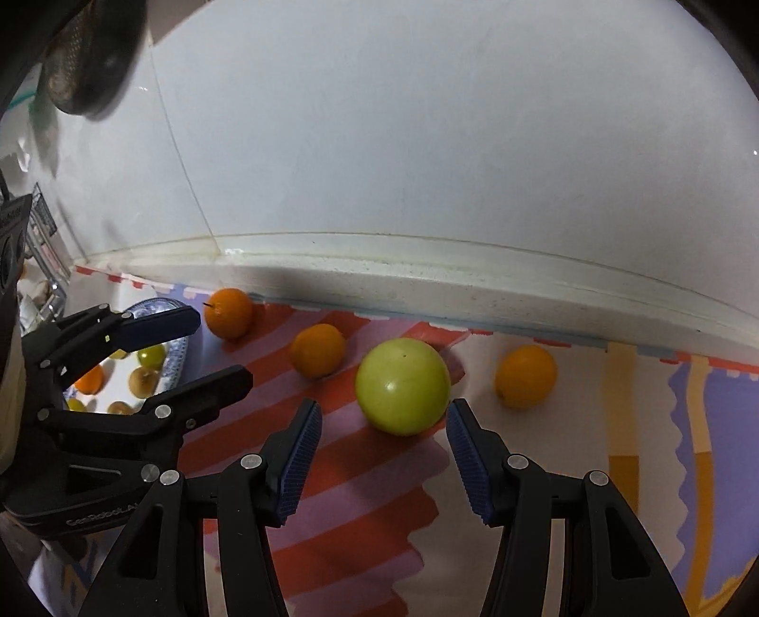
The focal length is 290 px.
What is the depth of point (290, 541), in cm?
11.5
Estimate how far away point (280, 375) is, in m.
0.187
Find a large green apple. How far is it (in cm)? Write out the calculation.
Position in the image: (402, 385)
Edges: (381, 342), (425, 431)
Span in pixels = √((425 − 381)² + (431 − 342)²) = 99 px
True span ≈ 4.9 cm
Depth = focal length × true span ÷ span in pixels = 290 × 4.9 ÷ 99 = 14.4 cm
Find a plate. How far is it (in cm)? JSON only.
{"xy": [176, 365], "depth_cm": 18.6}
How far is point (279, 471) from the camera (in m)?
0.073
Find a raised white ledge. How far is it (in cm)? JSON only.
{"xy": [426, 280], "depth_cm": 17.1}
